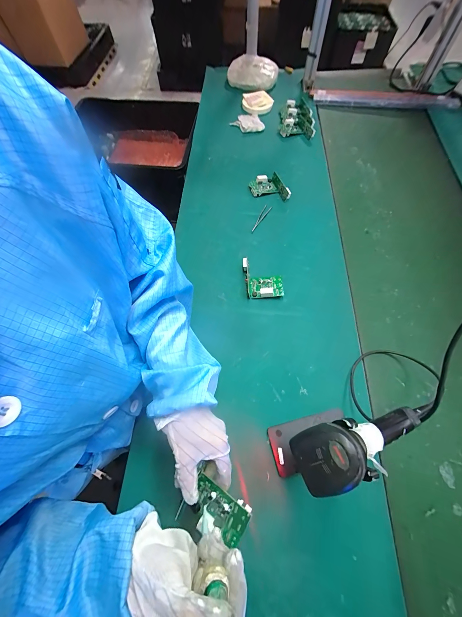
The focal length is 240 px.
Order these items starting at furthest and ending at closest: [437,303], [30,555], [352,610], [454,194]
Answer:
[454,194] → [437,303] → [352,610] → [30,555]

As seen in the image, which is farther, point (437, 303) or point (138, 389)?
point (437, 303)

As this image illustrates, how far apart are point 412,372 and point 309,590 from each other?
405 mm

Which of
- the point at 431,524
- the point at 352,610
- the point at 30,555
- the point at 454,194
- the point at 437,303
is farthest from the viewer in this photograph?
the point at 454,194

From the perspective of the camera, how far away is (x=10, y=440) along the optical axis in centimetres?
17.9

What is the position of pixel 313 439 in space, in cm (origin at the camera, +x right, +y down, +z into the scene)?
(9.8, 15.5, 28.8)

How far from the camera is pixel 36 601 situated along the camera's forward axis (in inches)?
7.69

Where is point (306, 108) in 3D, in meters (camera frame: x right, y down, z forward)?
(0.263, -0.700, 0.851)

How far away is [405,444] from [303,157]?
802 millimetres

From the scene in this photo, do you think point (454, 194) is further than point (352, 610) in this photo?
Yes

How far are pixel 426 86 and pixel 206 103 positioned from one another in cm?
77.0

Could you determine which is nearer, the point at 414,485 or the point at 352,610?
the point at 352,610

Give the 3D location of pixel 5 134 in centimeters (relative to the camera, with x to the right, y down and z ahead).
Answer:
(-13.6, -10.5, 14.6)

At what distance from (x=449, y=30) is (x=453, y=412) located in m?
0.95

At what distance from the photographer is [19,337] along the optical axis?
6.60 inches

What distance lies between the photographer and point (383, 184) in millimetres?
1047

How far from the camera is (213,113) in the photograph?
3.095 ft

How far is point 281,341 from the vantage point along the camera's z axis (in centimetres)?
53.3

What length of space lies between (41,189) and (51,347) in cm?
11.5

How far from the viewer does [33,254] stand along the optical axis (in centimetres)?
16.6

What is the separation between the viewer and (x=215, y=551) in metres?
0.23

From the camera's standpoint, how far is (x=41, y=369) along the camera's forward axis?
183 millimetres

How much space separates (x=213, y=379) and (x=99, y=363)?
157 millimetres
